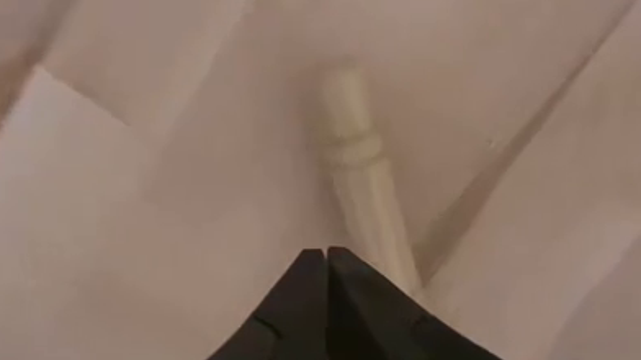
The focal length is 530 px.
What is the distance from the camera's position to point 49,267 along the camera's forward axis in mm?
165

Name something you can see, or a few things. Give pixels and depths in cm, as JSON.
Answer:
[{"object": "wooden handle", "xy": [360, 177], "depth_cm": 15.5}]

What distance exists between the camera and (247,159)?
16.2 cm

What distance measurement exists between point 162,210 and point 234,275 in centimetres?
3.1

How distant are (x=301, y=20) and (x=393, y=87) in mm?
34

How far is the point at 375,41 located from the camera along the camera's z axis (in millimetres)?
158

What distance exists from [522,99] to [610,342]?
84 millimetres

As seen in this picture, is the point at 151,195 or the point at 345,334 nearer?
the point at 345,334

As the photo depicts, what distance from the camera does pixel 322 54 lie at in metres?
0.158

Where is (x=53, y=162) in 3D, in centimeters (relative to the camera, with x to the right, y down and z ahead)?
(-8.4, -0.5, 15.9)

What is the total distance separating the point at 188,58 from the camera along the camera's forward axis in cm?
15.6

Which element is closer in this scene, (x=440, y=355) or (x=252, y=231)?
(x=440, y=355)

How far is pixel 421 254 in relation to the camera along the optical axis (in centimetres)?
16.9

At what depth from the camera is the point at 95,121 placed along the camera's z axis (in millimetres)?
158

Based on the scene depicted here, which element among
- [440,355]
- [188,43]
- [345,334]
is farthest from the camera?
[188,43]

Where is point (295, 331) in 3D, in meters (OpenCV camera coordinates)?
(-0.003, 0.020, 0.069)

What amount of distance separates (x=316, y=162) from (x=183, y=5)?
0.201ft

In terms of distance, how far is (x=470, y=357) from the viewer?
0.065 metres
